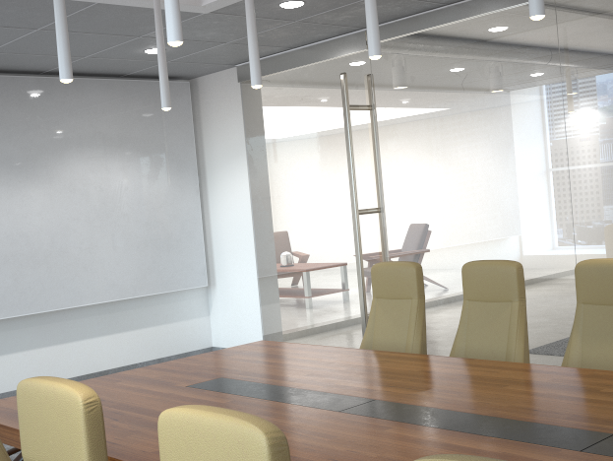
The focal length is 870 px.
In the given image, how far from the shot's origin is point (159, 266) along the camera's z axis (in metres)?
10.0

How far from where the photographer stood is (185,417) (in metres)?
2.12

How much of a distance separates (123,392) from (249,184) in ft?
17.2

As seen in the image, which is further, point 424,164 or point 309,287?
point 309,287

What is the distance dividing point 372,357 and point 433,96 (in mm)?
3365

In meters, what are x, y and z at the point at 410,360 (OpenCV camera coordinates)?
(0.62, 0.77, 5.19)

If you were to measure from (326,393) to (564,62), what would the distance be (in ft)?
12.7

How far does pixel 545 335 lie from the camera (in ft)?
24.2

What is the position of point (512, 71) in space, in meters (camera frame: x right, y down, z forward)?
(1.73, -1.34, 7.38)

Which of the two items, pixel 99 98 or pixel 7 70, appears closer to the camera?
pixel 7 70

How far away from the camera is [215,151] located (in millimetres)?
10409

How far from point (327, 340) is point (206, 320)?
6.77ft

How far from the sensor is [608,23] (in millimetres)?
6743

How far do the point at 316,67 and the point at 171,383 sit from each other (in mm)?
4810

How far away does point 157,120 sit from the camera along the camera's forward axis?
1010cm

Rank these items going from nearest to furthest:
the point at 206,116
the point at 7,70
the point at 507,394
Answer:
the point at 507,394 < the point at 7,70 < the point at 206,116

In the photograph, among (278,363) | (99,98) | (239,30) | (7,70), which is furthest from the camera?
(99,98)

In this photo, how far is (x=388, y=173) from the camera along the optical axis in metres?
8.46

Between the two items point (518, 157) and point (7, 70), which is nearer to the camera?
point (518, 157)

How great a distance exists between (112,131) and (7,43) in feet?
7.24

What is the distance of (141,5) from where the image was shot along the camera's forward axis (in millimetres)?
6637

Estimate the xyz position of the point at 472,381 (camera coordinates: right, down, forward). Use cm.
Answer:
(85, 77, 448)

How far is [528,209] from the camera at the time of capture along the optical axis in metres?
7.38
